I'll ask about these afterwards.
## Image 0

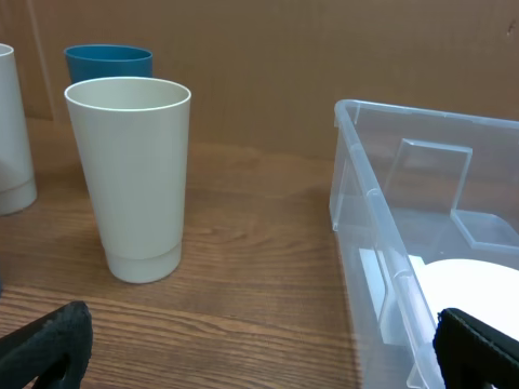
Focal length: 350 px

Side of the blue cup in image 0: left.
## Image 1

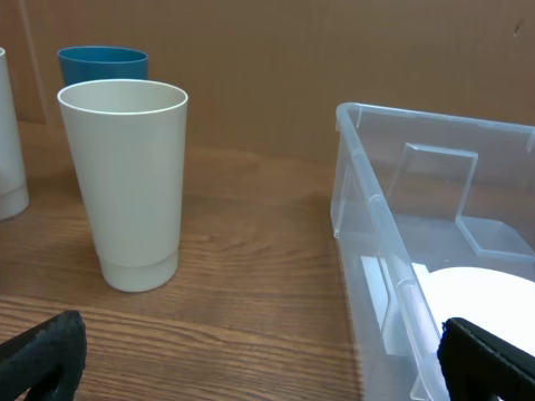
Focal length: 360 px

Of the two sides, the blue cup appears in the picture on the left.
